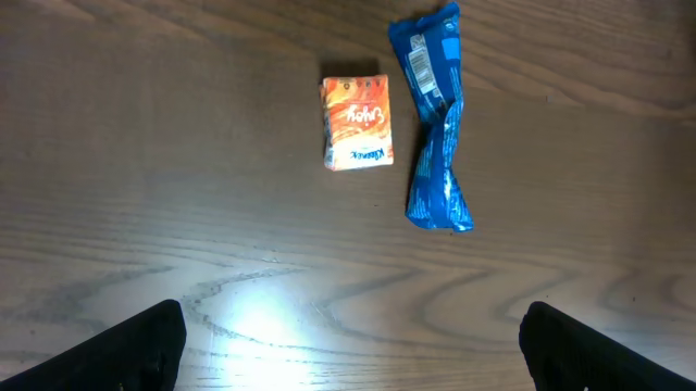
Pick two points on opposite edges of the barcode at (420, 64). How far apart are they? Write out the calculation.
True size ≈ 3.5 cm
Edges: (416, 50), (428, 91)
Apparent size = √((428 - 416)² + (91 - 50)²) = 43 px
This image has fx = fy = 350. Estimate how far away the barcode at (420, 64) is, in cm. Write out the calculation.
Distance = focal length × true size / apparent size = 350 × 3.5 / 43 = 28.5 cm
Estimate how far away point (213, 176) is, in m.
0.286
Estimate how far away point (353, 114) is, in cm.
27.2
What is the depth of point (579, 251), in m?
0.389
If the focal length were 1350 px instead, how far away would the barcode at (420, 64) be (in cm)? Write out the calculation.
Distance = focal length × true size / apparent size = 1350 × 3.5 / 43 = 109.9 cm
